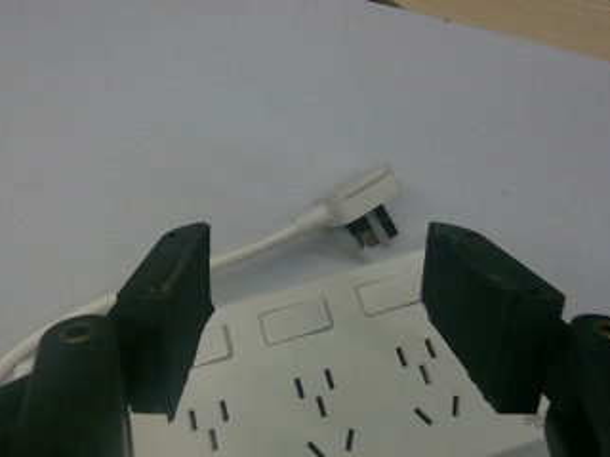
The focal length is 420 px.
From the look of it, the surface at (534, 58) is 27.1 cm from the camera.
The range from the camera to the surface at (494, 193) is 23.1 cm.
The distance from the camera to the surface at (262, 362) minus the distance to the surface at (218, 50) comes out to -10.7 cm.
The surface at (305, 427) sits 15.9 cm from the camera.
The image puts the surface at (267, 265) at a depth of 21.2 cm.
